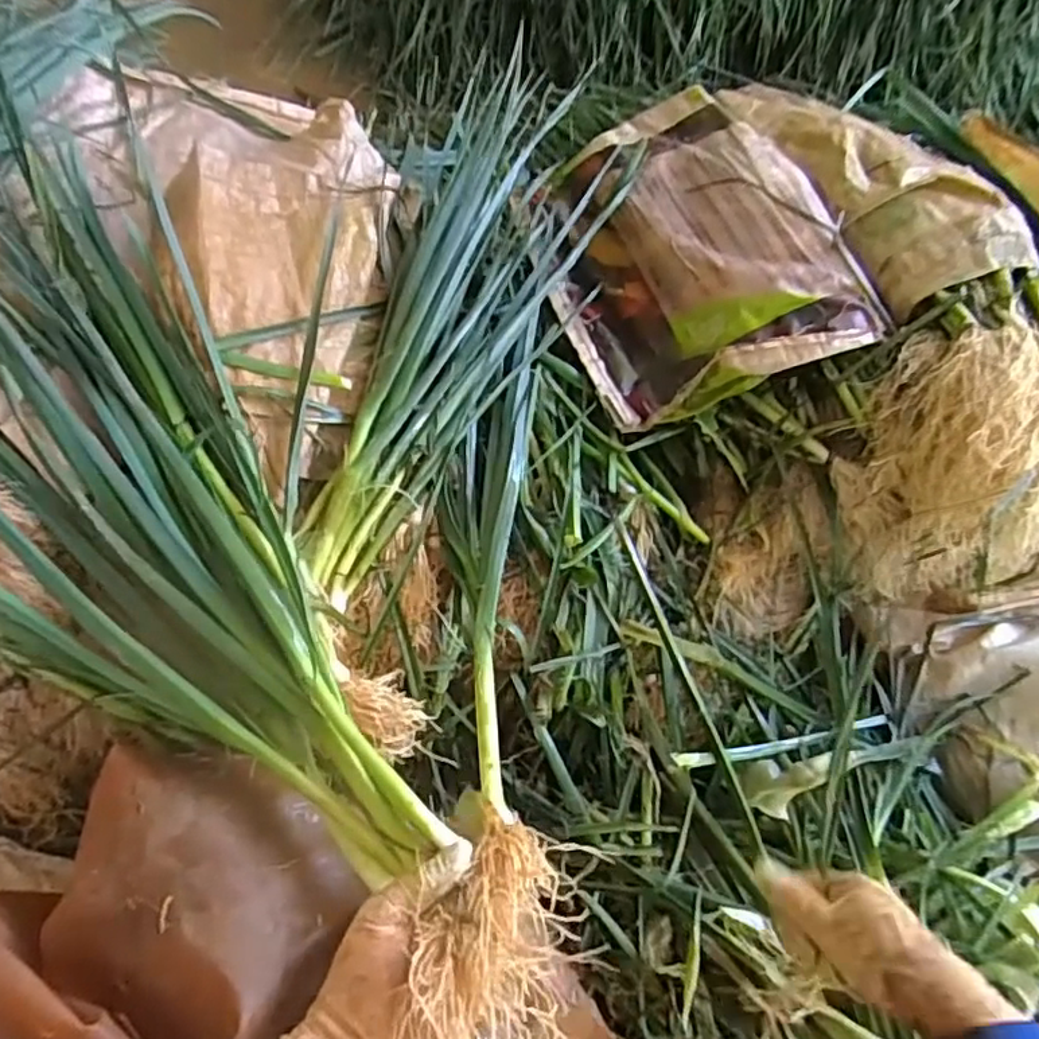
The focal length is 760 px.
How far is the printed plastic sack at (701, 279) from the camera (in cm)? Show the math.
Endpoints: (618, 125), (757, 385)
True size ≈ 30.8 cm
Size in the image = √((757 − 618)² + (385 − 125)²) = 295 px
Distance from the camera = focal length × true size ÷ size in the image = 760 × 30.8 ÷ 295 = 79.3 cm
